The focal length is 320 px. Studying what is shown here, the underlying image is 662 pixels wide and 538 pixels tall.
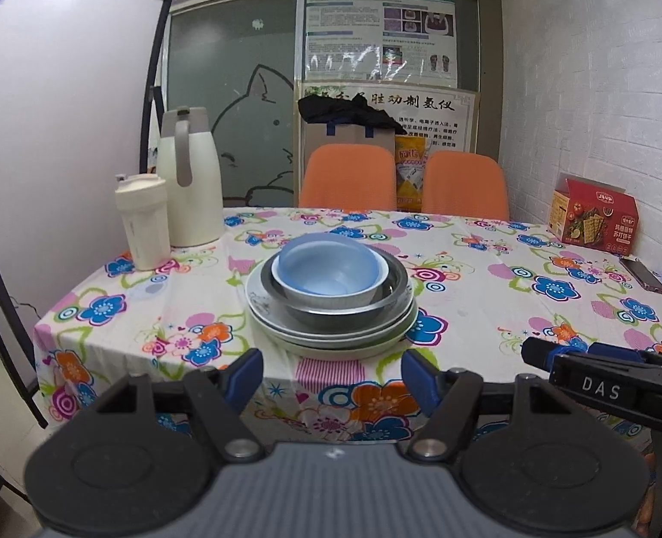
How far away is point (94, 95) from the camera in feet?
1.553

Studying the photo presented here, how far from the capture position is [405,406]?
264mm

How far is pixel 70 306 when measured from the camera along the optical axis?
349mm

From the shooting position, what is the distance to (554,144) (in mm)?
920

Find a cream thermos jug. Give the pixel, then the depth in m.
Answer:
(190, 180), 0.483 m

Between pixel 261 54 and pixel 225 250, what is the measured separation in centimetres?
145.2

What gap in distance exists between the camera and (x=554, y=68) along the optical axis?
80.4cm

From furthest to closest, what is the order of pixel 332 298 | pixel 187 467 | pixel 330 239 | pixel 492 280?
pixel 492 280
pixel 330 239
pixel 332 298
pixel 187 467

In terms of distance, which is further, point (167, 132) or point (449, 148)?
point (449, 148)

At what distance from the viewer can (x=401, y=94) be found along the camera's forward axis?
1.424m

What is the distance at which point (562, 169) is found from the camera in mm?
887

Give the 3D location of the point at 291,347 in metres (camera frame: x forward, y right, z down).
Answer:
(0.285, -0.037, 0.072)

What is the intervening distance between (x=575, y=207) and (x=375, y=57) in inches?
49.76

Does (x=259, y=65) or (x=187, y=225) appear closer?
(x=187, y=225)

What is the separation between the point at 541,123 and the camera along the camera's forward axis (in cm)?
98.8

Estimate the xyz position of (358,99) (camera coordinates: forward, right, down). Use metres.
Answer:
(1.412, 0.130, -0.837)

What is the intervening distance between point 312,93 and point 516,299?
148.4 centimetres

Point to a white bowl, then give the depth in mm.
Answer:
[328,301], 266 mm

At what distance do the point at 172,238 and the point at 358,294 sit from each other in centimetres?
43.2

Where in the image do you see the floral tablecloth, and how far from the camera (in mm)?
(478, 301), 384 mm

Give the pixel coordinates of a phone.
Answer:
(644, 275)

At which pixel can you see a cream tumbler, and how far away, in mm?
[143,219], 424 mm

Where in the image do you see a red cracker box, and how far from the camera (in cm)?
[594,217], 55.6 cm
